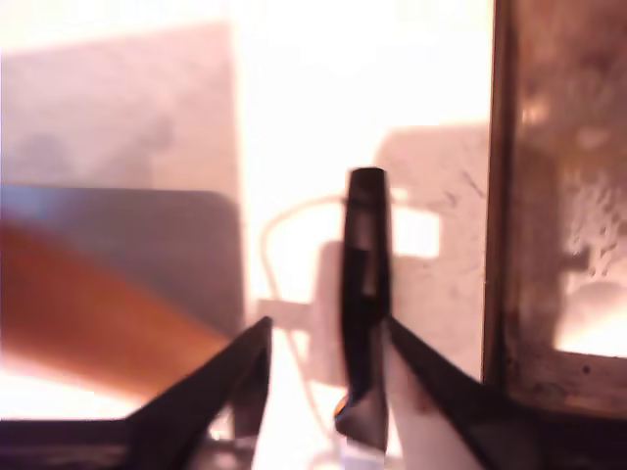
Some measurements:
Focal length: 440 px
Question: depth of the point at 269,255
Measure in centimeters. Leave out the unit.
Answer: 22.5

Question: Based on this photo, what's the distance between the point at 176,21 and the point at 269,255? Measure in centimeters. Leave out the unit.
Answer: 16.5

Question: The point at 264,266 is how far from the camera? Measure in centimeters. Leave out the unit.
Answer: 22.5

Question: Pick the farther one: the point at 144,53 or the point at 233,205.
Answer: point at 144,53

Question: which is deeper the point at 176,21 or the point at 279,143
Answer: point at 176,21

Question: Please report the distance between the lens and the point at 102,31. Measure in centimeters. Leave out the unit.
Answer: 30.4

